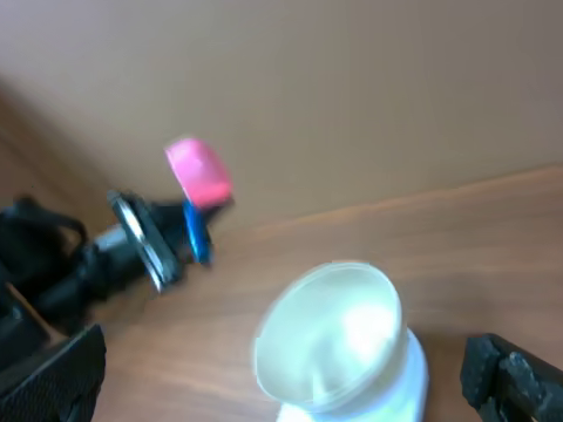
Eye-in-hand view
Is distance camera to point column 399, row 222 smaller than 87 centimeters? Return a boolean.
=> true
Is distance camera to point column 402, row 229 smaller than 120 centimeters? Return a boolean.
=> true
Is distance camera to point column 203, row 134 smaller than 100 centimeters? Return a boolean.
=> true
Is distance camera to point column 211, row 369 smaller than 30 centimeters? Return a boolean.
=> false
Is distance camera to point column 351, row 32 smaller than 80 centimeters? Return a boolean.
=> true
Is distance camera to point column 475, row 279 smaller than 30 centimeters? Return a boolean.
=> false
